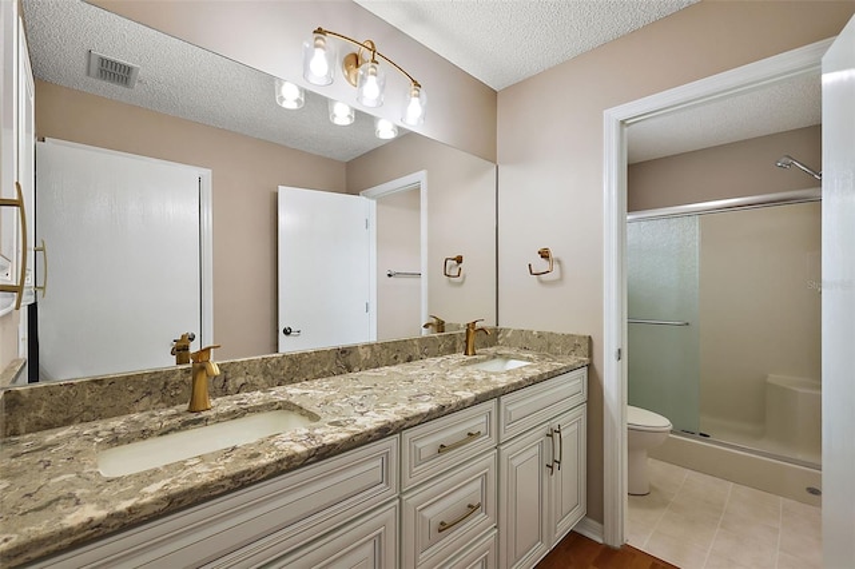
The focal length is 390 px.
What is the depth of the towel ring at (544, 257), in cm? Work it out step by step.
Edges: (541, 247), (541, 276)
Physical size ≈ 15.4 cm
Size in the image = 276 - 247 = 29 px
Distance = focal length · physical size / size in the image = 390 · 15.4 / 29 = 207.1 cm
